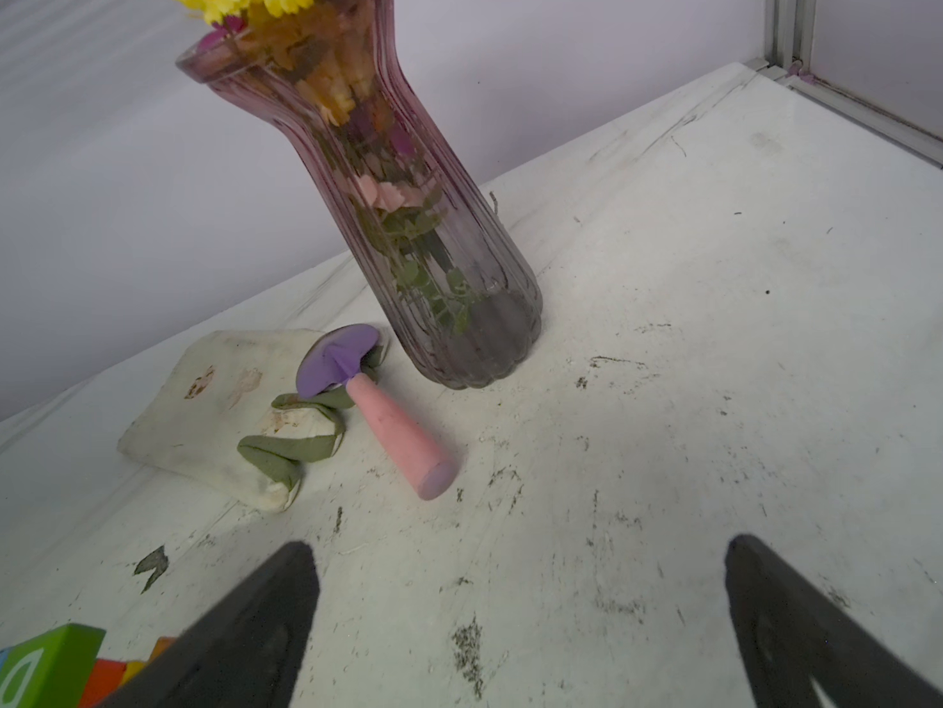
the green block offset above or below gripper aim (wrist camera) - 0.091 metres down.
the pink handle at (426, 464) fingertip range - 0.160 metres.
the green block along-axis offset from the fingertips - 0.025 metres.
the green block left/right from fingers - 0.168 metres to the left.
